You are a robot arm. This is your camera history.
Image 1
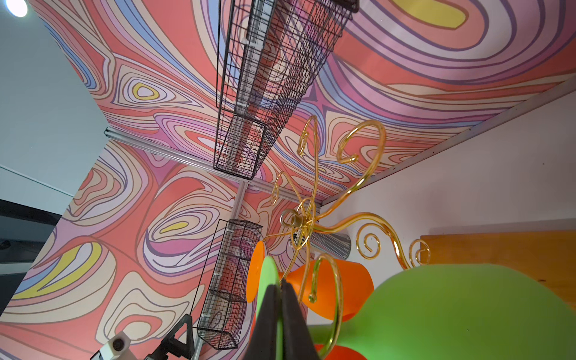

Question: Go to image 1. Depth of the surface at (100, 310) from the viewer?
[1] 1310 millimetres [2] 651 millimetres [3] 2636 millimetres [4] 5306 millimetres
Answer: 2

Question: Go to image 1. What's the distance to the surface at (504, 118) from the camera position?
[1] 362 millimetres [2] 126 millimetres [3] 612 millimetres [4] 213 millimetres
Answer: 1

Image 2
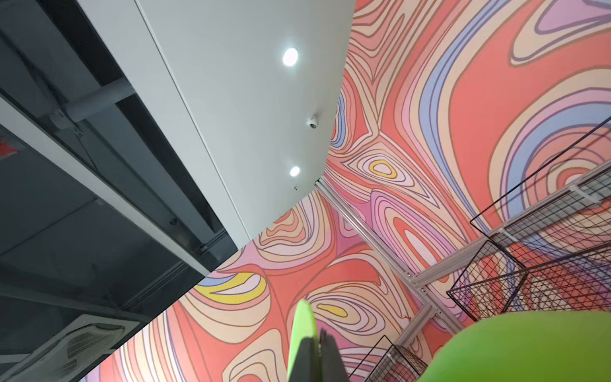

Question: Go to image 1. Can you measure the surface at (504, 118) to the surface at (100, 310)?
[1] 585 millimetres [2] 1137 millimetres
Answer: 2

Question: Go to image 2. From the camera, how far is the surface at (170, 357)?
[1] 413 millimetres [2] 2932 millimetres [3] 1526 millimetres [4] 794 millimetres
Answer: 4

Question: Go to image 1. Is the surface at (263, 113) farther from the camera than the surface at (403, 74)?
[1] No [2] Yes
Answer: 2

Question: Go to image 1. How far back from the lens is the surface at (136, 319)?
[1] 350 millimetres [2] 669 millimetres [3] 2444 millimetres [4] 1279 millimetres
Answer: 2

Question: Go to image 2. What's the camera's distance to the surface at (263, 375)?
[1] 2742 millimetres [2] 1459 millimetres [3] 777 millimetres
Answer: 3

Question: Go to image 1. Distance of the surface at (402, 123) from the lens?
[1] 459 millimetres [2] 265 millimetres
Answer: 1

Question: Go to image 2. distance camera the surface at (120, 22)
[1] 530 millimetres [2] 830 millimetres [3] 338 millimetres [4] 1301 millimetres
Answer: 4

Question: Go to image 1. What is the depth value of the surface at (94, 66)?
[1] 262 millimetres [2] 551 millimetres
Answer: 2

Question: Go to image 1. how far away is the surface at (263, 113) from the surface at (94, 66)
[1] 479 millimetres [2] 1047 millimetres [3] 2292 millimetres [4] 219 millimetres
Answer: 1

